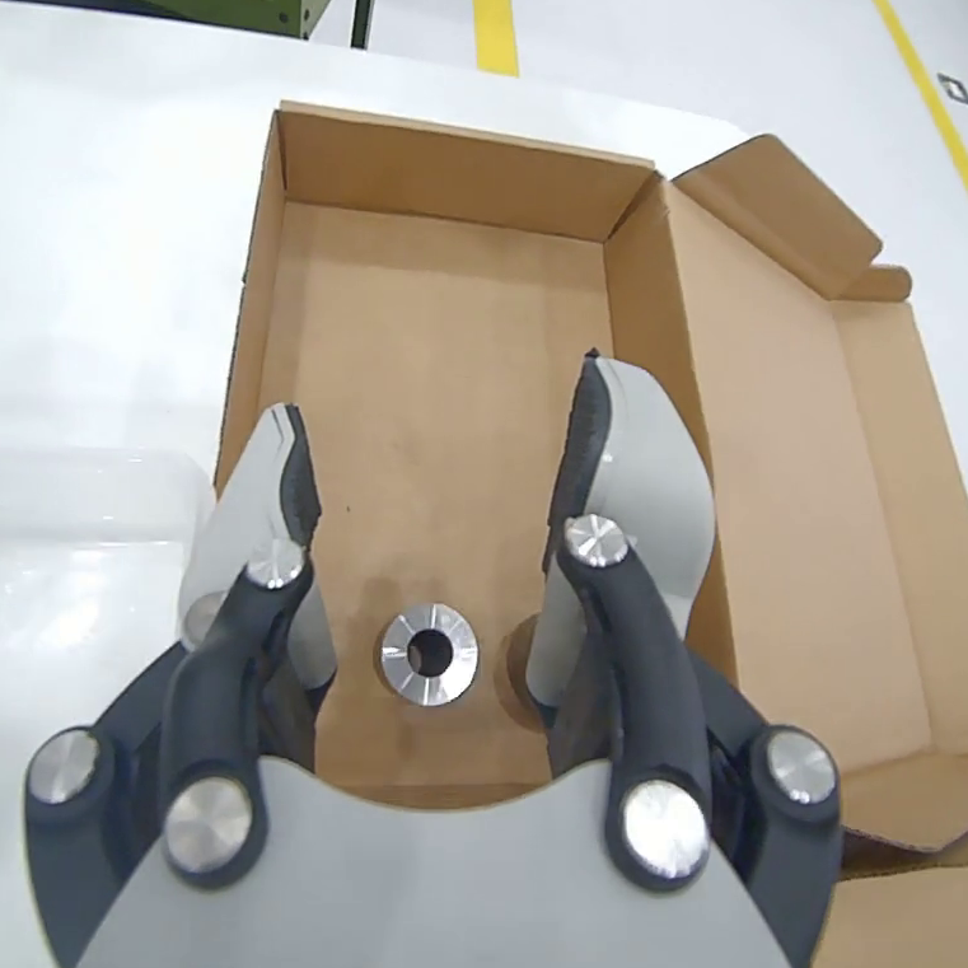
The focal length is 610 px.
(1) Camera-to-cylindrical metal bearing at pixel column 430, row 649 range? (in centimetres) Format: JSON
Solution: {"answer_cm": 26.4}
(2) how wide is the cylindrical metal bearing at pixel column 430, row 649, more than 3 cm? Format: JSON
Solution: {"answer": true}
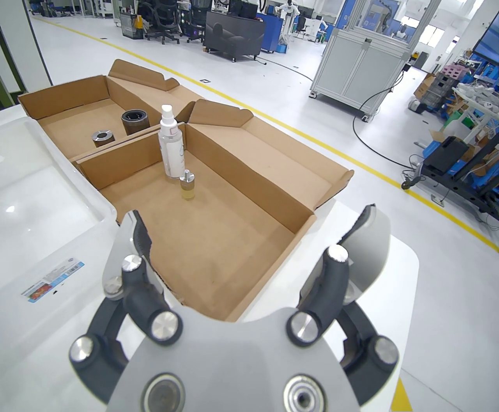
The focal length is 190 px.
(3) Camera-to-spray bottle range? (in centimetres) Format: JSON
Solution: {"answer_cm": 31.0}
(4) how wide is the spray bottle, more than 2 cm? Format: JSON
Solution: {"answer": true}
